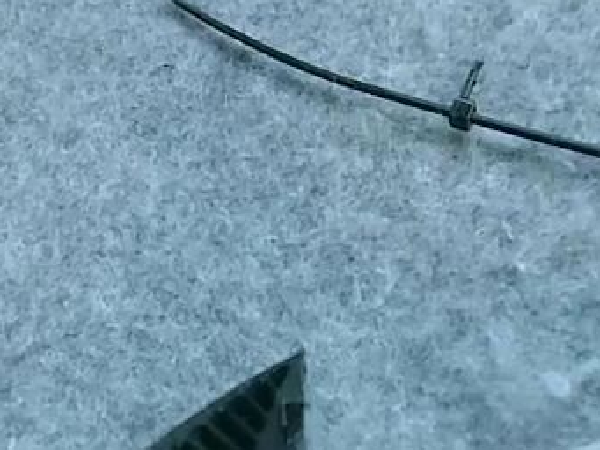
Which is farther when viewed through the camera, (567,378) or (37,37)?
(37,37)

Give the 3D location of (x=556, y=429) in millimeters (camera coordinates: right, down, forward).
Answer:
(43, 35, 132)

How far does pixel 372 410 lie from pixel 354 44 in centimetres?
7.5

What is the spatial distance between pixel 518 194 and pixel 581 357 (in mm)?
32

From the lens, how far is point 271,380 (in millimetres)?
123

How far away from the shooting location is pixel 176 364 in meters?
0.16

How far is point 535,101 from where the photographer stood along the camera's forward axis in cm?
15.0

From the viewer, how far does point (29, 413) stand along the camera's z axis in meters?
0.17

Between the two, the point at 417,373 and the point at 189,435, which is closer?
the point at 189,435

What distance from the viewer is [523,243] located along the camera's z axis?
14.2cm

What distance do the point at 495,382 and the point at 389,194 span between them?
0.135ft

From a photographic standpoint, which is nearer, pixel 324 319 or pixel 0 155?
pixel 324 319

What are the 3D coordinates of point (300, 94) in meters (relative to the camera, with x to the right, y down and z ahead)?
(0.000, -0.027, 0.167)

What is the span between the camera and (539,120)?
0.15 metres

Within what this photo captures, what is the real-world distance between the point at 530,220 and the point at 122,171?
0.09 meters

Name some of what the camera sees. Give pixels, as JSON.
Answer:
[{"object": "black cable tie", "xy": [409, 101]}]

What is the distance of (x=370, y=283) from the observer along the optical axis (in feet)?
0.49

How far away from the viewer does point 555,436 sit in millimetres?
131
